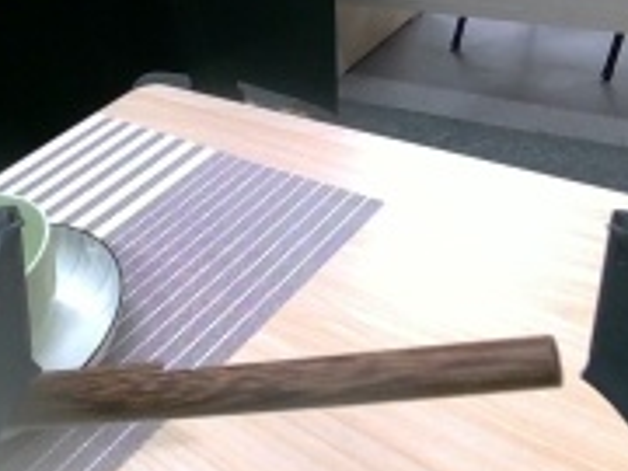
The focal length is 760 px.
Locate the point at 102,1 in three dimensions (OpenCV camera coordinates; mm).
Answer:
(-471, -522, 1631)

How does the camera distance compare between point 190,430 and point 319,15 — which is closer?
point 190,430

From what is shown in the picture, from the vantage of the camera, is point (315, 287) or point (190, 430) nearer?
point (190, 430)

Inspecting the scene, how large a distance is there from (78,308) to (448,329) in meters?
0.211

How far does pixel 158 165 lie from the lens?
0.573m

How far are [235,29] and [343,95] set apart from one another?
1.444 feet

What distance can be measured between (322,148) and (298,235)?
0.339 ft

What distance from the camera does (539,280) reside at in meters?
0.425

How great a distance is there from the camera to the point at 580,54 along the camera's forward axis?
1.998 m

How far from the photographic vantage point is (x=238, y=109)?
627 mm

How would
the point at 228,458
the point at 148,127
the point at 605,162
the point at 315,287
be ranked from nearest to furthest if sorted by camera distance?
the point at 228,458, the point at 315,287, the point at 148,127, the point at 605,162

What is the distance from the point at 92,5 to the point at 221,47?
0.303m

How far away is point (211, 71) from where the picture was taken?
5.846 ft

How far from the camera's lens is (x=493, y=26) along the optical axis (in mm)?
2194

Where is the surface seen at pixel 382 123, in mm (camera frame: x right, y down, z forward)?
(162, -274, 1864)

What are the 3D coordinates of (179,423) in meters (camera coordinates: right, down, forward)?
(-0.067, 0.093, 0.376)

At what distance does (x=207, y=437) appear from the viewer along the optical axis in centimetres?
36.8

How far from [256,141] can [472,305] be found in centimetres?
23.8

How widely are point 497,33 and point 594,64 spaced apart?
32.1 cm

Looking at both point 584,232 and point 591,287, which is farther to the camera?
point 584,232

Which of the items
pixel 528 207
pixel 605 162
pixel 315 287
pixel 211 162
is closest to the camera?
pixel 315 287

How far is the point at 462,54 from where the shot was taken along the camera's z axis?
6.880 feet

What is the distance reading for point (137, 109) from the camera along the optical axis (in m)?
0.653
